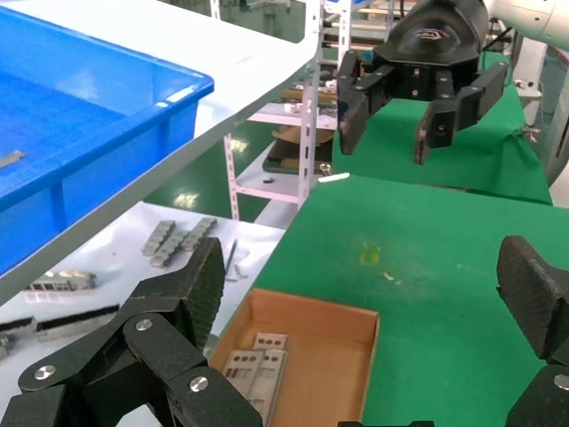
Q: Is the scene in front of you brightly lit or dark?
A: Brightly lit
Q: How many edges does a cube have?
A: 12 edges
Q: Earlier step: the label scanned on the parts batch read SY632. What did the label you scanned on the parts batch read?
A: The label on the parts batch read SY632.
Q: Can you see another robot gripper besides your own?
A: Yes, there is another black gripper at the top of the view.
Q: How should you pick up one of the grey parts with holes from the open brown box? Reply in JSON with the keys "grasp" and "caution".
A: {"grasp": "close the fingers gently on two opposite sides of one part", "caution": "avoid hitting the box walls or the neighbouring parts"}
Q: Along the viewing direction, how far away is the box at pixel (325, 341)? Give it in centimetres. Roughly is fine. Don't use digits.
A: fifty-eight centimetres
